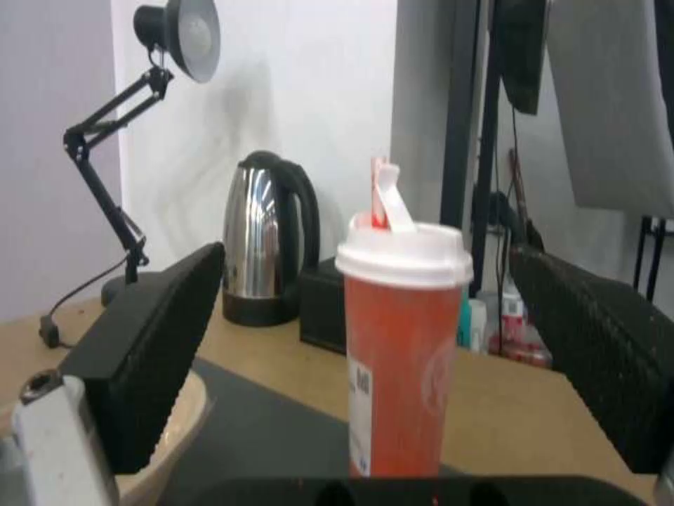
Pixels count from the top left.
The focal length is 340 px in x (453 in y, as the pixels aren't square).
Could you estimate how far the surface at (312, 412) is from the camera? 41.0 cm
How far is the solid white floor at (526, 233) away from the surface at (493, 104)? not visible
Point to the cup. (401, 353)
What's the z-distance of the surface at (295, 418) from the camera? 39.8 cm
